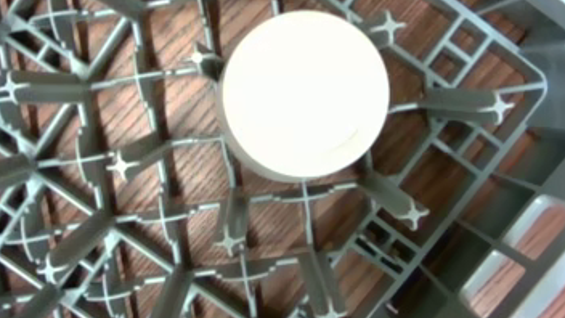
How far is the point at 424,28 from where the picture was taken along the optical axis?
289mm

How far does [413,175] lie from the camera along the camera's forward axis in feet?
0.978

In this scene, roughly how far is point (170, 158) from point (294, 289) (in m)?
0.104

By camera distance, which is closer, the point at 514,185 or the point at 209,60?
the point at 209,60

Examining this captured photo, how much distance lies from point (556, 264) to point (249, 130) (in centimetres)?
13.3

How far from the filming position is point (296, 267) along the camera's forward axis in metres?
0.299

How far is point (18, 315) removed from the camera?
0.846ft

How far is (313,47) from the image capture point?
0.574ft

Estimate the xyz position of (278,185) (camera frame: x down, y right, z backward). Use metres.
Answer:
(0.015, -0.003, -0.294)

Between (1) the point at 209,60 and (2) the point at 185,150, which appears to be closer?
(1) the point at 209,60

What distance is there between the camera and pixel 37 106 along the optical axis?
0.278 m

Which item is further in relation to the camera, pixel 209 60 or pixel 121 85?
pixel 121 85

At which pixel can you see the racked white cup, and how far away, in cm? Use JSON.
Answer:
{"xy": [302, 93], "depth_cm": 17.6}

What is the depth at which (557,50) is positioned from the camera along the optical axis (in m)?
0.259

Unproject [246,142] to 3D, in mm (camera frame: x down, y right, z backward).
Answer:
(-6, -13, -177)

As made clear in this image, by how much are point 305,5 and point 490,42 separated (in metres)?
0.100

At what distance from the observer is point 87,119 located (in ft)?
0.911

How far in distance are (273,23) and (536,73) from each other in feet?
0.586
